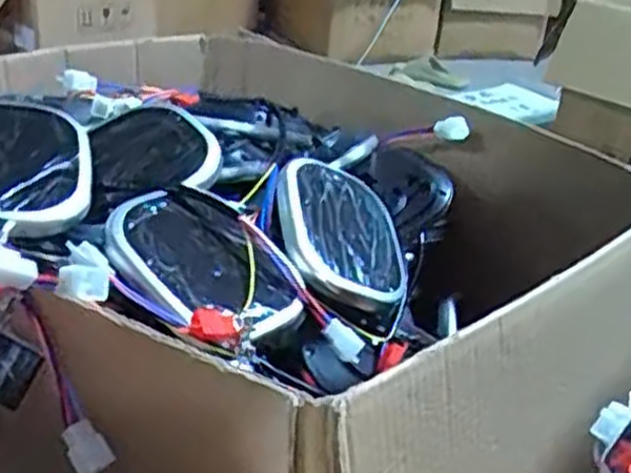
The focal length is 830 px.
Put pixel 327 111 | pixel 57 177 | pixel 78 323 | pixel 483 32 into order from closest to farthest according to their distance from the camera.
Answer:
pixel 78 323 < pixel 57 177 < pixel 327 111 < pixel 483 32

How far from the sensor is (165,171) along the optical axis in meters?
0.662

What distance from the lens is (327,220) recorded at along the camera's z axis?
68.1 centimetres

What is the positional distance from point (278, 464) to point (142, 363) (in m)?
0.090

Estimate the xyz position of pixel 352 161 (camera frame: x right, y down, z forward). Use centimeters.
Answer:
(3.6, -7.3, 80.6)

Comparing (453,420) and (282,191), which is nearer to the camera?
(453,420)

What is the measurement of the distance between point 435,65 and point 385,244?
215.3 centimetres

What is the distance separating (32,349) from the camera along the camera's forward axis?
1.599 ft

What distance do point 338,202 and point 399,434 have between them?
11.52 inches

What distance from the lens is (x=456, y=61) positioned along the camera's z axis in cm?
276.3

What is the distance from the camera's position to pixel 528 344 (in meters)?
0.520

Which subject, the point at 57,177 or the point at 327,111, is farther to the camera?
the point at 327,111

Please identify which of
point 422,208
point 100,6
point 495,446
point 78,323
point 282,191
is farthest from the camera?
point 100,6

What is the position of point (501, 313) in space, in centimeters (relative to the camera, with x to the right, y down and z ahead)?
(11.1, 4.6, 49.1)

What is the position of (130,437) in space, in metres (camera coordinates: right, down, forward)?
(-0.103, 0.113, 0.467)

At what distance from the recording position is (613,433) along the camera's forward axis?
354mm

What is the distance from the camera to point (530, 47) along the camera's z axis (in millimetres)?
2552

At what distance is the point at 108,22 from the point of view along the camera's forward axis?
2402mm

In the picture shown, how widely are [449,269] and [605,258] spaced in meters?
0.411

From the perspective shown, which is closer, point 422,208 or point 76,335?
point 76,335

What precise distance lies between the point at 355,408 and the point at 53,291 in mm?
181

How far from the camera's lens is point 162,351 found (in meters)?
0.431

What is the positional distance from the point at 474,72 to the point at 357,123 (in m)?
1.884
